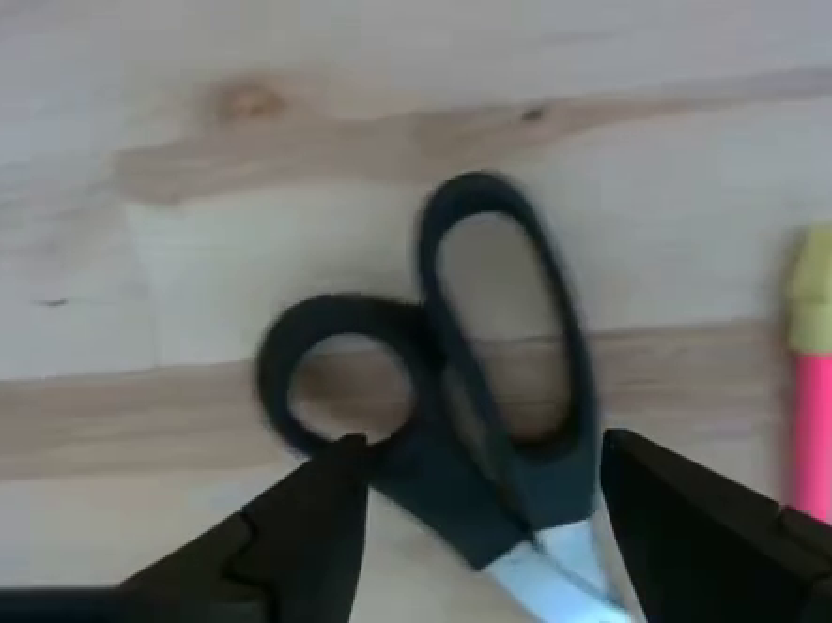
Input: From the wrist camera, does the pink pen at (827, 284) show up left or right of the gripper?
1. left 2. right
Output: 2
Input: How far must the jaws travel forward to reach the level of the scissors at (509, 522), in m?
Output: 0.016 m
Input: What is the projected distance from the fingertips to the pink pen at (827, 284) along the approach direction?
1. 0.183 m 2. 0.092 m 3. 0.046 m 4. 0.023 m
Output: 4
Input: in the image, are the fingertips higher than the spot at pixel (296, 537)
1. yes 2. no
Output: 1
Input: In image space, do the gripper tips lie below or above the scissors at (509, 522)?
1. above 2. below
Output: 1
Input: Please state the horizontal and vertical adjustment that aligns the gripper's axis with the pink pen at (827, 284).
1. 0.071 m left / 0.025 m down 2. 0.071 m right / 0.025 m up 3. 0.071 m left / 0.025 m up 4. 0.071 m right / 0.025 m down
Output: 2
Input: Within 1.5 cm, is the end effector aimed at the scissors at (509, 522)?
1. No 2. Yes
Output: 1
